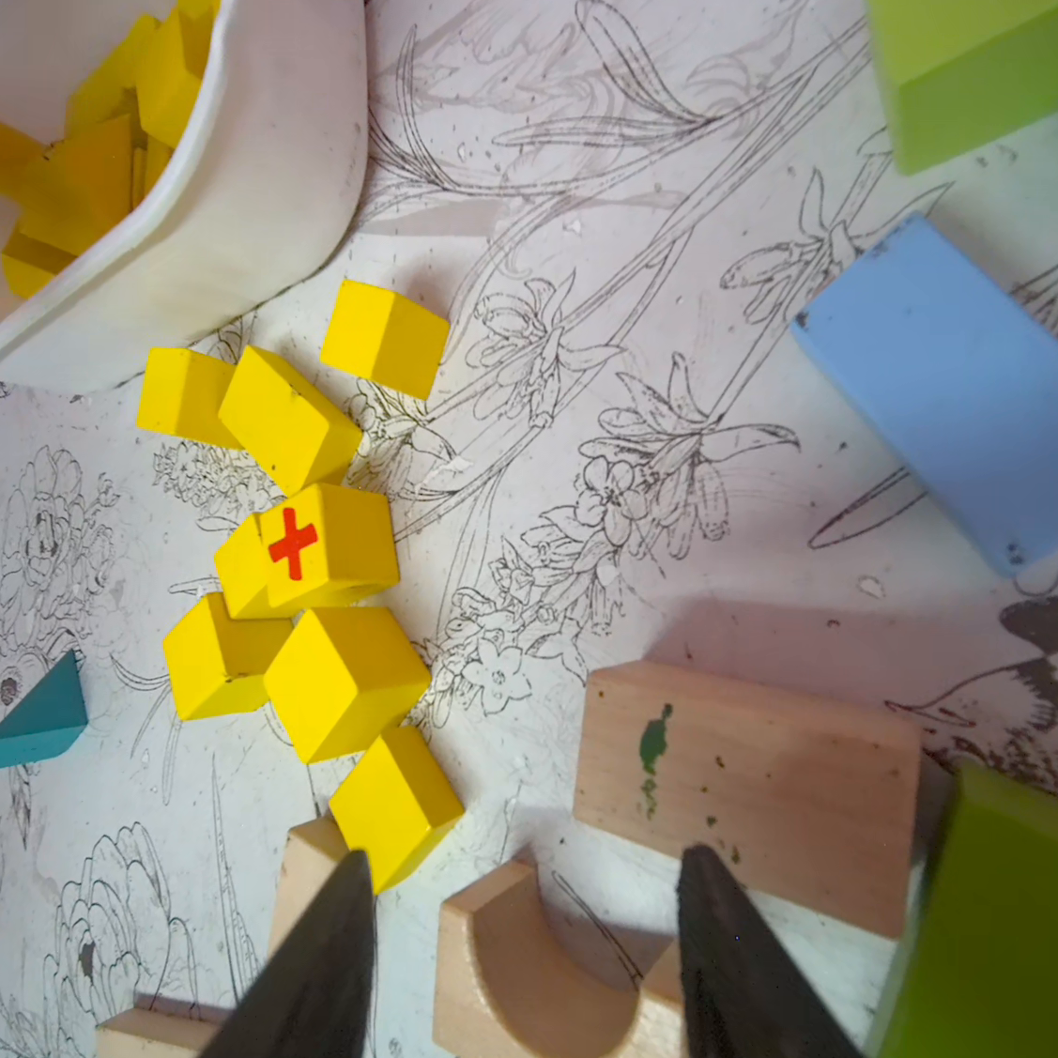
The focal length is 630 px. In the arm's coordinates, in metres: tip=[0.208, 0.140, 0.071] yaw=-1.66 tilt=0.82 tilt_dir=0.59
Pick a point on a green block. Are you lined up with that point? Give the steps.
Green block: pixel (1043, 948)
Where the gripper would land if it went straight down: (630, 825)
Error right in the picture ≈ 0.064 m
Error up in the picture ≈ -0.005 m
Picture right, in the arm's axes = (cos(yaw), sin(yaw)) = (cos(-1.66), sin(-1.66)) = (-0.089, -0.996)
Picture up, in the arm's axes = (-sin(yaw), cos(yaw)) = (0.996, -0.089)
Move = error right × picture right + error up × picture up = 0.064 × (-0.089, -0.996) + (-0.005) × (0.996, -0.089) = (-0.011, -0.063) m
Target = tip + move = (0.208, 0.140) + (-0.011, -0.063) = (0.197, 0.077) m
Distance to move = √((-0.011)² + (-0.063)²) = 0.064 m
Lined up (within 0.02 m)? 0.064 ≥ 0.02, so no
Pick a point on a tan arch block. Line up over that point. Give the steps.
Tan arch block: pixel (545, 981)
Where the gripper would land if it went straight down: (630, 825)
Error right in the picture ≈ -0.030 m
Error up in the picture ≈ -0.042 m
Picture right, in the arm's axes = (cos(yaw), sin(yaw)) = (cos(-1.66), sin(-1.66)) = (-0.089, -0.996)
Picture up, in the arm's axes = (-sin(yaw), cos(yaw)) = (0.996, -0.089)
Move = error right × picture right + error up × picture up = -0.030 × (-0.089, -0.996) + (-0.042) × (0.996, -0.089) = (-0.039, 0.034) m
Target = tip + move = (0.208, 0.140) + (-0.039, 0.034) = (0.169, 0.174) m
Distance to move = √((-0.039)² + 0.034²) = 0.052 m
Lined up before moving (within 0.02 m)? 0.052 ≥ 0.02, so no
